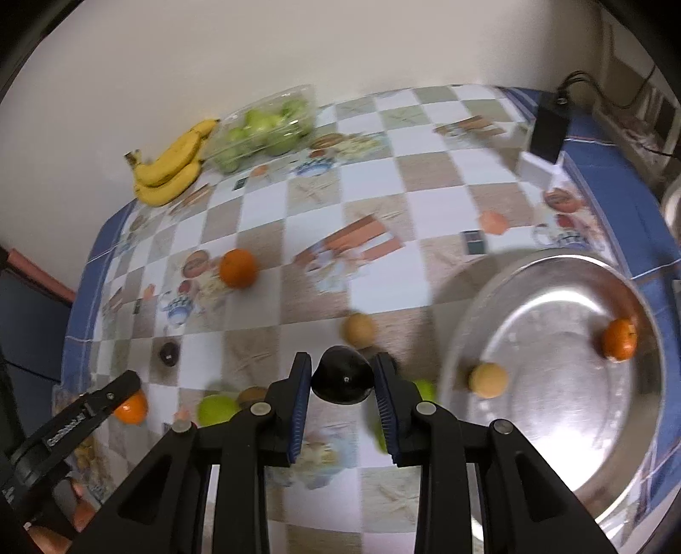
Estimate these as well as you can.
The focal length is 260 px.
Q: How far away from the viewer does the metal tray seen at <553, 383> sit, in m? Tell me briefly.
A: It's roughly 0.145 metres from the lens.
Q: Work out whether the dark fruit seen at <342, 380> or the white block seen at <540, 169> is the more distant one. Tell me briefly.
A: The white block lies farther out.
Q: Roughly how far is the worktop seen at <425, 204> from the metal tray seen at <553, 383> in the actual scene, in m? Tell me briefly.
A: approx 0.201 metres
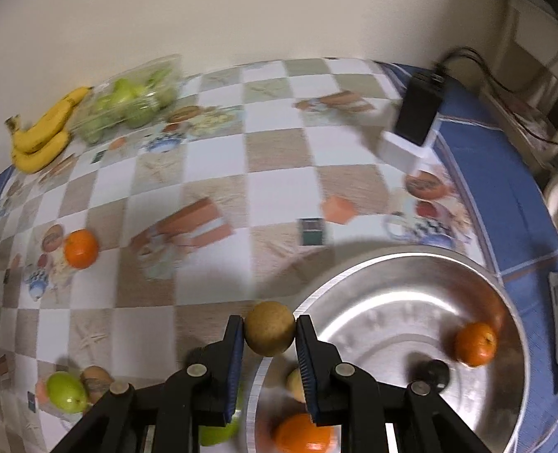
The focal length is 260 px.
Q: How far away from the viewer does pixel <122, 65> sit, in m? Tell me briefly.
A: It's roughly 0.315 metres from the lens.
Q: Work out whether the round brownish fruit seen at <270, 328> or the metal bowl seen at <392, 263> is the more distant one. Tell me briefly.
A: The metal bowl lies farther out.
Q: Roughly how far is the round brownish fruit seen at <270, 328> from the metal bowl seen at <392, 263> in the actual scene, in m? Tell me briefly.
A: approx 0.103 metres
